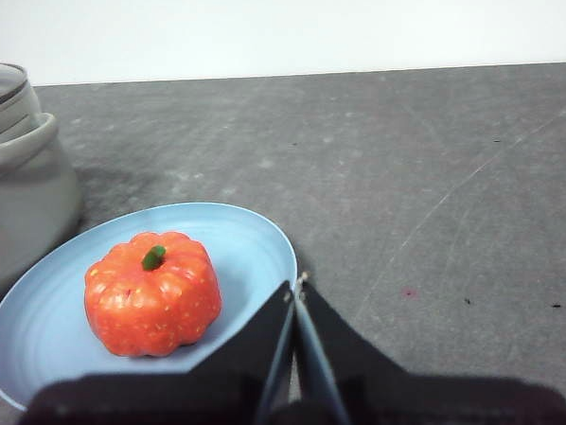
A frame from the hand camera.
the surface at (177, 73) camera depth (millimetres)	807
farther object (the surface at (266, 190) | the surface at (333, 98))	surface at (333, 98)
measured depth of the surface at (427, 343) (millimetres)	254
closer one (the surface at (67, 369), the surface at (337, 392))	surface at (337, 392)
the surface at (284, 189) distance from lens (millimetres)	424
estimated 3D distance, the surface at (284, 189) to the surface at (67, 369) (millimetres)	238
